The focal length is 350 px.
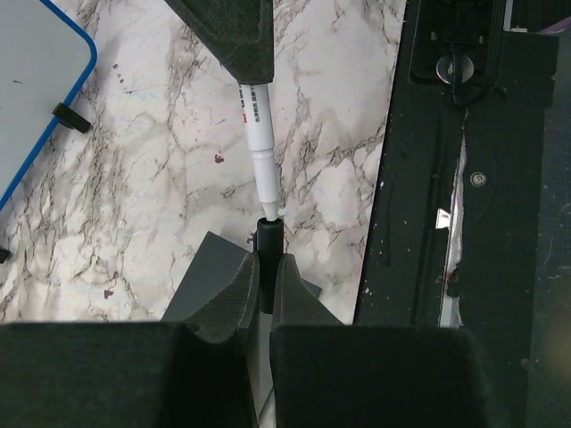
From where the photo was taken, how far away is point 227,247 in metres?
0.269

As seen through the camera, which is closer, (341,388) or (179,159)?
(341,388)

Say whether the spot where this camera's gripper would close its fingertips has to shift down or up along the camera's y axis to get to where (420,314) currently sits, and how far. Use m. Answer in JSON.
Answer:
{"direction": "down", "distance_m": 0.054}

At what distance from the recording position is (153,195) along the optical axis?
316mm

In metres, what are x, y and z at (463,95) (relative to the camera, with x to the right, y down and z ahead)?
(0.146, -0.102, 0.290)

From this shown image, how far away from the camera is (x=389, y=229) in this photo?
0.925 feet

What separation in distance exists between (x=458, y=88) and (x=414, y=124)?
4.6cm

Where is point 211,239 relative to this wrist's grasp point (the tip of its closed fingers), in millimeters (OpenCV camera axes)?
(-54, -2, 123)

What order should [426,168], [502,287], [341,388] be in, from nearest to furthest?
[341,388] < [502,287] < [426,168]

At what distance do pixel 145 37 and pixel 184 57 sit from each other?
0.052 m

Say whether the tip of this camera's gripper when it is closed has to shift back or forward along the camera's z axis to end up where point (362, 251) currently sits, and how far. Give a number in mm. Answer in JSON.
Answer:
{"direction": "forward", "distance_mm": 131}

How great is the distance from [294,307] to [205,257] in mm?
194

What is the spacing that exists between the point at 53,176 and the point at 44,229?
5.2cm

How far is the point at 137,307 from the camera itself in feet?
0.972

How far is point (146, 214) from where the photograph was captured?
31.3cm

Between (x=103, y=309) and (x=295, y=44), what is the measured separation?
0.297 metres

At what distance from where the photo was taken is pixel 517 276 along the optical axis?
0.848 ft

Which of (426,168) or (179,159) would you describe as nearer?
(426,168)

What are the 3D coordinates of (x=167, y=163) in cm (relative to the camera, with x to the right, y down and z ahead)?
(-11.1, -5.0, 32.0)

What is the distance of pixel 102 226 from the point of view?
0.316 meters

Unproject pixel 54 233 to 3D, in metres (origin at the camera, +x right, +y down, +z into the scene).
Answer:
(-0.217, 0.014, 0.322)

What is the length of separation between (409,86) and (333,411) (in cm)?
32.2

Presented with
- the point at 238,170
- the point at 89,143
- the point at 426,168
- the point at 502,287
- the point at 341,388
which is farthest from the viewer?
the point at 89,143

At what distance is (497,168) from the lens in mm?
276

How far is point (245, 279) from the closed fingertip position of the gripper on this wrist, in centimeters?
3.9

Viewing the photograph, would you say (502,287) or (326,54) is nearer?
(502,287)

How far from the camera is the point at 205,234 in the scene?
30.1 centimetres
